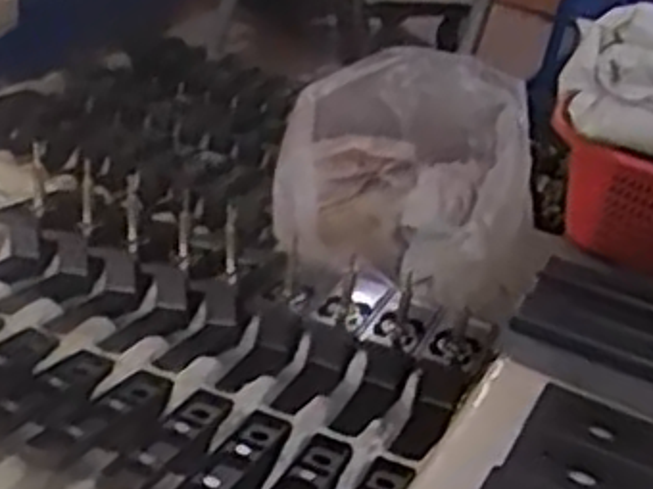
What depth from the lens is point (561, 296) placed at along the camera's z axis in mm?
765

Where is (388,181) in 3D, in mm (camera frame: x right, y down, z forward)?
(69, -70, 1281)

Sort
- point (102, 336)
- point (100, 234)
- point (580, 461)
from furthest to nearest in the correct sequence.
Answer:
1. point (100, 234)
2. point (102, 336)
3. point (580, 461)

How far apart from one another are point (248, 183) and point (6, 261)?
527 millimetres

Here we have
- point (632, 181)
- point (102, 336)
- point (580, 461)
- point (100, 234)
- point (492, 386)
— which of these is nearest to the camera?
point (580, 461)

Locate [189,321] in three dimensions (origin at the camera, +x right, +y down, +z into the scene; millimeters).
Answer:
(-114, 64, 958)

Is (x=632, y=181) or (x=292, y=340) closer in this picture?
(x=632, y=181)

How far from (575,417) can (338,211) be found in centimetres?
67.0

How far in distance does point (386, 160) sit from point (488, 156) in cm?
14.2

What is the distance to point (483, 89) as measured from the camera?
1.368 m

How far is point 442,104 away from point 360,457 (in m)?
0.727

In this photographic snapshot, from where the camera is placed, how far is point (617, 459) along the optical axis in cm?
59.7

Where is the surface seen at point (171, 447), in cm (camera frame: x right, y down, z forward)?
(-10.2, 13.4, 75.2)

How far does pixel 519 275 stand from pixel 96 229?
20.74 inches

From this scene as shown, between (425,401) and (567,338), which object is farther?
(425,401)

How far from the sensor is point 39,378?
0.826 m

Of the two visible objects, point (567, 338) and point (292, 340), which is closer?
point (567, 338)

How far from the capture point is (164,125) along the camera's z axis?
64.28 inches

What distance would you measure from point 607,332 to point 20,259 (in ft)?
1.728

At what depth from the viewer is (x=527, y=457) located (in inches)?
22.90

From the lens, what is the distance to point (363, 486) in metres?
0.770

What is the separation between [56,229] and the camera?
3.237 ft

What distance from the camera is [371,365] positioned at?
3.038 feet
